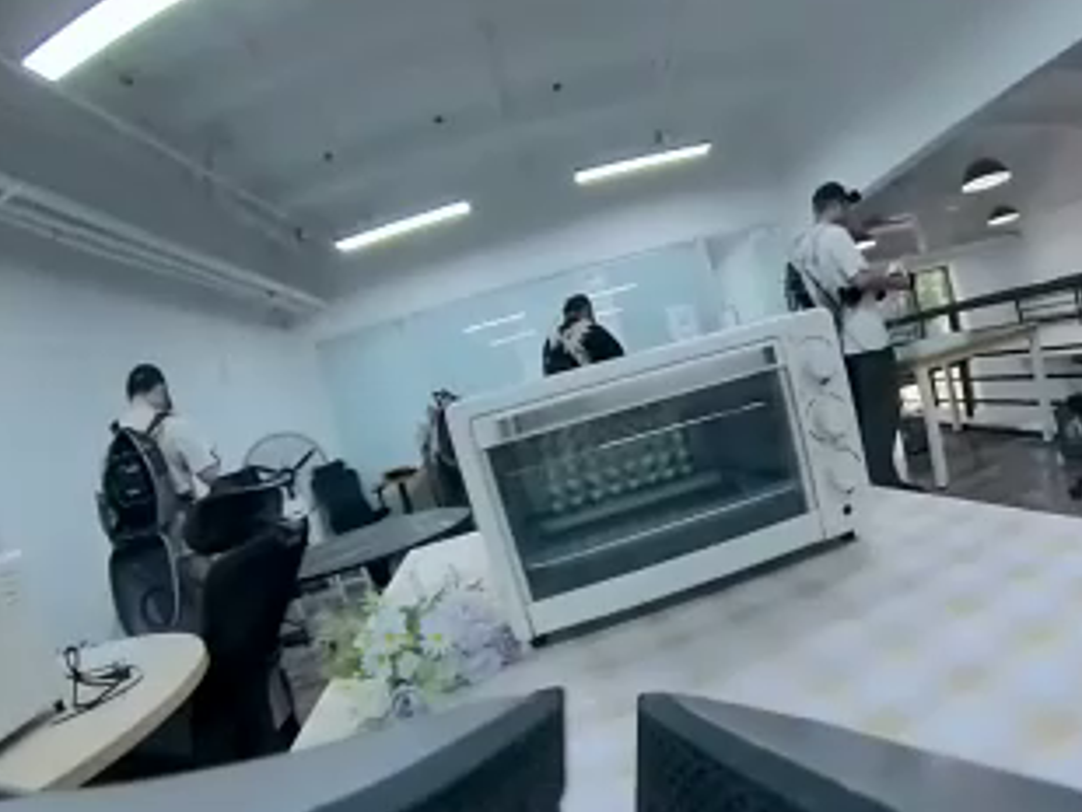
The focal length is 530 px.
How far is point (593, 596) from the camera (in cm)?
56.0
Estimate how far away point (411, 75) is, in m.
3.635
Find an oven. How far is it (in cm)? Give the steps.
Location: (653, 470)
Edges: (480, 526), (856, 426)
Apparent size = √((856 - 480)² + (526 - 426)²) = 389 px
Actual size ≈ 43.8 cm
Depth = focal length · actual size / apparent size = 530 · 43.8 / 389 = 59.7 cm
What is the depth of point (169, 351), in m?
3.649
